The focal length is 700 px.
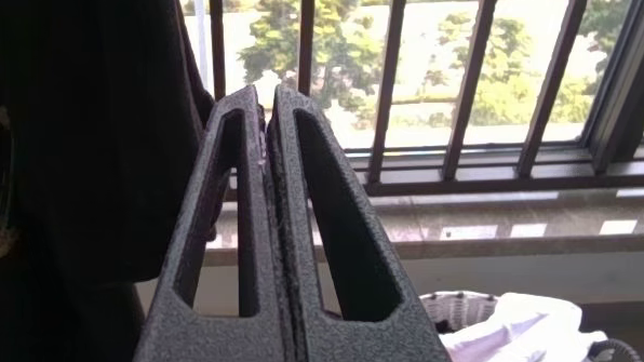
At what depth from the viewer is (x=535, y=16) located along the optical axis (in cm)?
108.9

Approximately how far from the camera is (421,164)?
49.24 inches

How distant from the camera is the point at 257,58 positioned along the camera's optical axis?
1.07 meters

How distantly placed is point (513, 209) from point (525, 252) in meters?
0.08

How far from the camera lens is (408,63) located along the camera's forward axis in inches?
43.86

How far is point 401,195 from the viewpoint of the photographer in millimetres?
1243

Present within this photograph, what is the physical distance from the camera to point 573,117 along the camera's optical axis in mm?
1291

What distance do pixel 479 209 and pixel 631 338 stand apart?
0.42 m

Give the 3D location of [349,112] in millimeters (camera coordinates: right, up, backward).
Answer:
(39, 113, -1176)

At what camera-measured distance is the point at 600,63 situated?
3.936 feet

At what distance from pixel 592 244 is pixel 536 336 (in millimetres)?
315

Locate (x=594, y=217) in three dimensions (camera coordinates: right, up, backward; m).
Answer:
(0.447, -0.059, -1.282)

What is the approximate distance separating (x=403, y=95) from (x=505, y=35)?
6.88 inches

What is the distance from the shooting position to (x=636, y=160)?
51.60 inches

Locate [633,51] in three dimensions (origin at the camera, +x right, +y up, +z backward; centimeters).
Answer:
(46.6, 20.1, -115.6)

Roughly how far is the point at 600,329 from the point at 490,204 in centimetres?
37.7

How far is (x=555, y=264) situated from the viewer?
129.7 centimetres
